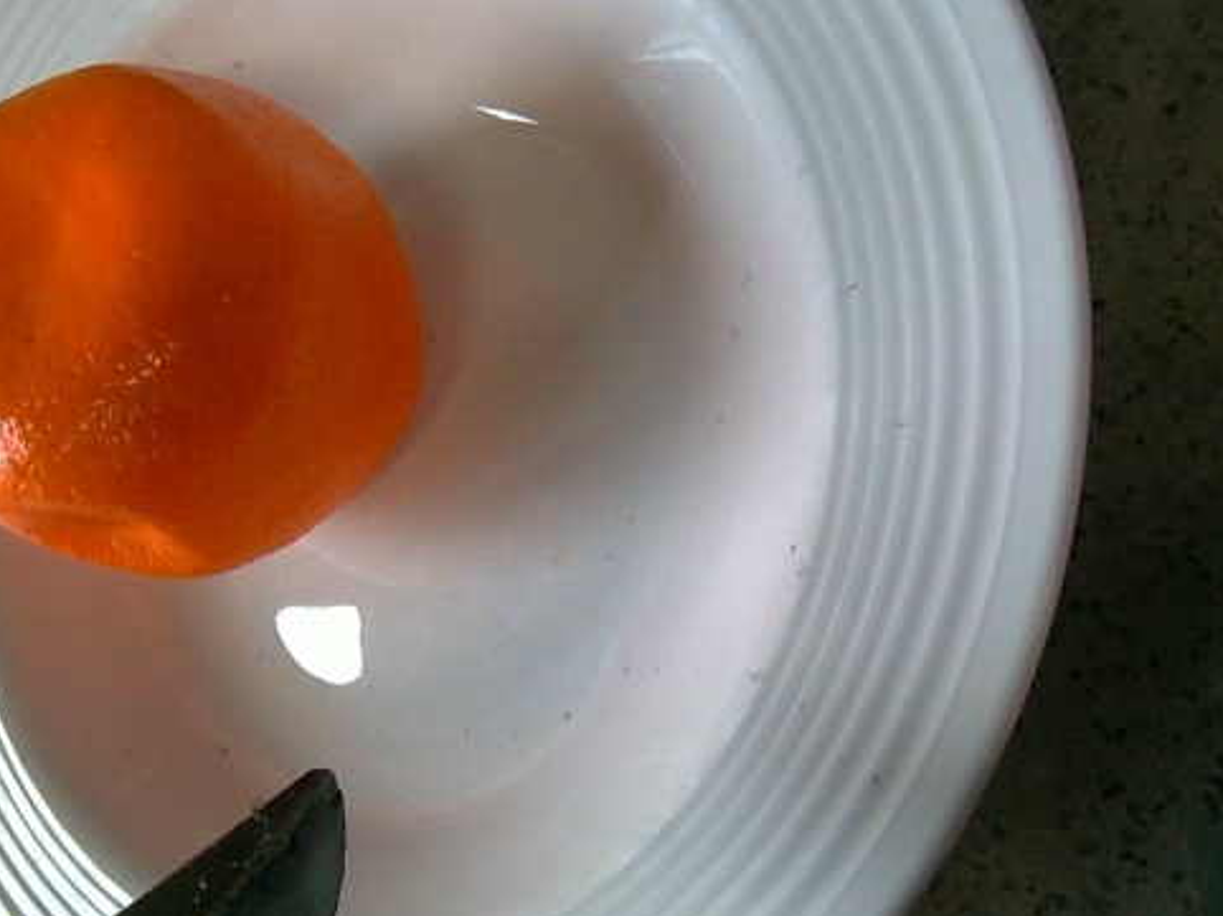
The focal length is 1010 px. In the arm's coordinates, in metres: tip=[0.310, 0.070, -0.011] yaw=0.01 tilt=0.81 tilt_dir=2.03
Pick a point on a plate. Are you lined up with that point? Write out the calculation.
Plate: pixel (655, 666)
Going straight down, the gripper lands at: (798, 802)
Error right in the picture: about -0.029 m
Error up in the picture: about 0.018 m
Picture right, in the arm's axes = (cos(yaw), sin(yaw)) = (cos(0.01), sin(0.01)) = (1.000, 0.010)
Picture up, in the arm's axes = (-sin(yaw), cos(yaw)) = (-0.010, 1.000)
Move = error right * picture right + error up * picture up = -0.029 * (1.000, 0.010) + 0.018 * (-0.010, 1.000) = (-0.029, 0.018) m
Target = tip + move = (0.310, 0.070) + (-0.029, 0.018) = (0.281, 0.088) m
Distance to move = sqrt((-0.029)^2 + 0.018^2) = 0.034 m
Lined up (within 0.02 m)? 0.034 >= 0.02, so no
